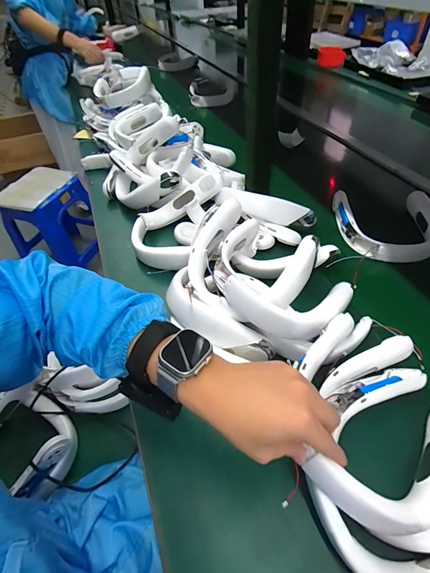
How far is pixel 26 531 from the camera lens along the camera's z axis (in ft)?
0.844

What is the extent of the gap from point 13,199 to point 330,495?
1.612 metres

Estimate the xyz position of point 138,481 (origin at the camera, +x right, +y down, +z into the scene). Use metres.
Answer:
(-0.122, 0.311, 0.525)

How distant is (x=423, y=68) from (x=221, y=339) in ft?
5.638

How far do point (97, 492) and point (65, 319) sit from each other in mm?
334

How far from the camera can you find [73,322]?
1.061ft

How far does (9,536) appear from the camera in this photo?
9.49 inches

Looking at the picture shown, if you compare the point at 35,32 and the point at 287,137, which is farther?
the point at 35,32

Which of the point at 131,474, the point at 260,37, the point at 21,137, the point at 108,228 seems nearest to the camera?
the point at 260,37

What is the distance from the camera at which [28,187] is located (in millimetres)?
1420

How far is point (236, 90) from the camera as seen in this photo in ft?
4.076

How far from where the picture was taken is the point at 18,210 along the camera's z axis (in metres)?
1.404

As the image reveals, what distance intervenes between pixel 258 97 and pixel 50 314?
0.485 m

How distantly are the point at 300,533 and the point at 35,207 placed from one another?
146.1cm

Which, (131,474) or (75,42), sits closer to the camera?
(131,474)

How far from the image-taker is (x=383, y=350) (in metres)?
0.428

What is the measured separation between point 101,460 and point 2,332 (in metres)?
0.456

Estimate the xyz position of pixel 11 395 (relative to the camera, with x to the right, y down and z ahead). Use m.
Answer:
(-0.416, 0.220, 0.657)

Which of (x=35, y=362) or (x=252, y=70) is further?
(x=252, y=70)

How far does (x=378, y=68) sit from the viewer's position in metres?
1.333

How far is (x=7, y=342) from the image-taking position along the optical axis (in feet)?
0.940

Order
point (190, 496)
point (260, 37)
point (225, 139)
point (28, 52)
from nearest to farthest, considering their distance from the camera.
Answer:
point (190, 496) → point (260, 37) → point (225, 139) → point (28, 52)

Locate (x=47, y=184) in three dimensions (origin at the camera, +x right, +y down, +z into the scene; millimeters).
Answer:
(-806, -497, 1462)
